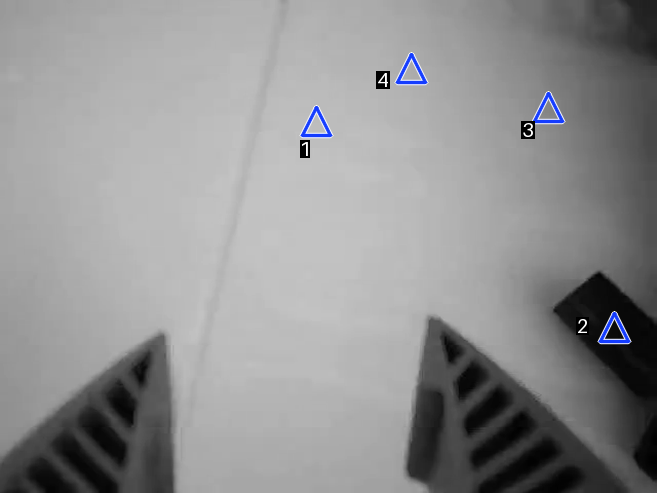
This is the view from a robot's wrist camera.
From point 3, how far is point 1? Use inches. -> Around 4.7 inches, point to point.
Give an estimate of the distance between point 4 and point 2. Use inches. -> Roughly 6.7 inches in a straight line.
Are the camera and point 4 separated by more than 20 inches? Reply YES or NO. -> NO
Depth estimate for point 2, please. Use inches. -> Somewhere near 9.6 inches.
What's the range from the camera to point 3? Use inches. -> It's about 9.4 inches away.
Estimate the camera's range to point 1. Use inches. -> Point 1 sits about 10.1 inches away.
